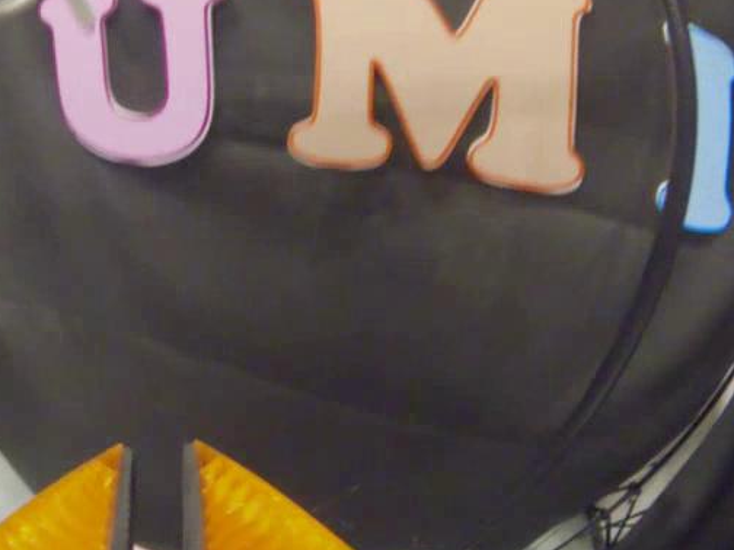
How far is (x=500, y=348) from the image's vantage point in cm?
57.5

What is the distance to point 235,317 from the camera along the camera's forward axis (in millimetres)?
575

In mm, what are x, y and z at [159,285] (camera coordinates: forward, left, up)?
(565, 271, -18)

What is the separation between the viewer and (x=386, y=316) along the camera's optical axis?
56.9 cm

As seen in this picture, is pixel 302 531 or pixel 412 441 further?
pixel 412 441

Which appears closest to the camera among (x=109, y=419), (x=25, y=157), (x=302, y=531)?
(x=302, y=531)

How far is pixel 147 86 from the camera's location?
1.593ft

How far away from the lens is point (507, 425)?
60.5 centimetres

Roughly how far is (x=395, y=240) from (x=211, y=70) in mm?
307

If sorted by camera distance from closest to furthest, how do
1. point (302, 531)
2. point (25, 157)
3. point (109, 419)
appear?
point (302, 531)
point (25, 157)
point (109, 419)

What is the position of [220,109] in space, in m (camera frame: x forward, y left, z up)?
(0.490, 0.157, 0.219)

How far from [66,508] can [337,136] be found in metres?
0.473

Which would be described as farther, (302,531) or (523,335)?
(523,335)

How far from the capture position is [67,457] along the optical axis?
2.084ft

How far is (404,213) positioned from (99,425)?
22.90 inches

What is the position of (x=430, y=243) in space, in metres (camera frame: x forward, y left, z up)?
(0.543, -0.076, 0.039)

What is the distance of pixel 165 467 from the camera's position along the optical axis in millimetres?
629

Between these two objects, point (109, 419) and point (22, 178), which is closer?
point (22, 178)

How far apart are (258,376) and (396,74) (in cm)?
45.1

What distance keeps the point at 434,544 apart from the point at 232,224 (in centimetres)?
68.9

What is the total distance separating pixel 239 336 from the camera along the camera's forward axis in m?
0.582

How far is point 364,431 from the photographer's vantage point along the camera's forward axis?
61.2 centimetres

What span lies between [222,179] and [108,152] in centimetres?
16.8
